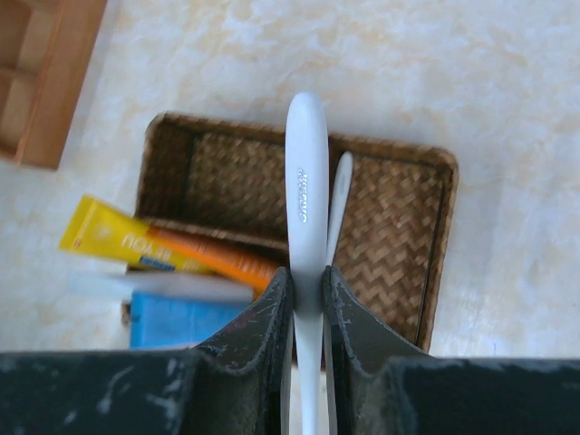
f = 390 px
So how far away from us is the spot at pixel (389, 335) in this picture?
3.2 inches.
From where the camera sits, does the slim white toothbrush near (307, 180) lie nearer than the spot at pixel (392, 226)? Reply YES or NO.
YES.
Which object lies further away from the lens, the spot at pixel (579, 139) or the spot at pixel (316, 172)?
The spot at pixel (579, 139).
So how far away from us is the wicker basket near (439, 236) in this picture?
12.5 inches.
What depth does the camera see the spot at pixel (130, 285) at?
12.5 inches.
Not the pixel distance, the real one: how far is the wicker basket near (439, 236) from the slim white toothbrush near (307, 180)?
8.9 inches.
